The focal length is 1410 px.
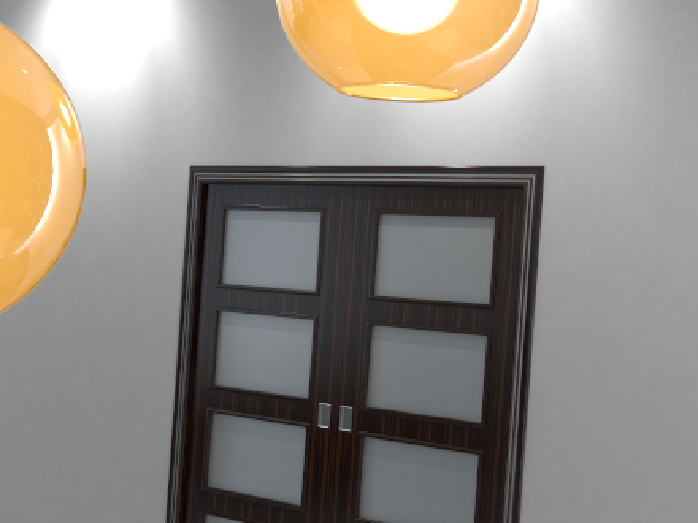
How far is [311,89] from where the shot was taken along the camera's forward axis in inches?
233

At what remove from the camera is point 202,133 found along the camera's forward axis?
627cm

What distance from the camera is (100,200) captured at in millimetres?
6635

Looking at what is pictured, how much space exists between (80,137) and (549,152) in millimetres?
4096

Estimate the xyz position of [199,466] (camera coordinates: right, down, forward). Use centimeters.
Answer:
(-67, 91, 621)

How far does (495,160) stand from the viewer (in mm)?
5385

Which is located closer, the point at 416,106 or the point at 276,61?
the point at 416,106

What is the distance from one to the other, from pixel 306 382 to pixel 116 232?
1.30 meters

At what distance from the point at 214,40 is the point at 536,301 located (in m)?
1.98

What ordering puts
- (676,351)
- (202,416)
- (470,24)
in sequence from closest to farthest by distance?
(470,24), (676,351), (202,416)

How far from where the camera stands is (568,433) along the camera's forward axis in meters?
5.15

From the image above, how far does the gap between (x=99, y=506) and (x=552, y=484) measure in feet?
7.76

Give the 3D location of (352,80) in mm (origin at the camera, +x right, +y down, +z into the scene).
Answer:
(4, -241, 1885)

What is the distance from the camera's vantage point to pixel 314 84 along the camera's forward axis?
5909 millimetres

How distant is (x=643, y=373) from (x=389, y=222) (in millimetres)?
1229

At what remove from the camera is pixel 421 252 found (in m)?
5.60

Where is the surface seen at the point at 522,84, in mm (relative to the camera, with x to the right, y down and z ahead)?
(638, -657, 5332)

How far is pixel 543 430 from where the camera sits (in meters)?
5.21

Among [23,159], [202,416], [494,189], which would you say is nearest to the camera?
[23,159]

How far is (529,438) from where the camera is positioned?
5.24 meters

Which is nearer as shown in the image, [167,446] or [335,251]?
[335,251]

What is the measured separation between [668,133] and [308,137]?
61.6 inches

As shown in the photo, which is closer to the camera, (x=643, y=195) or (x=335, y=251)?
(x=643, y=195)
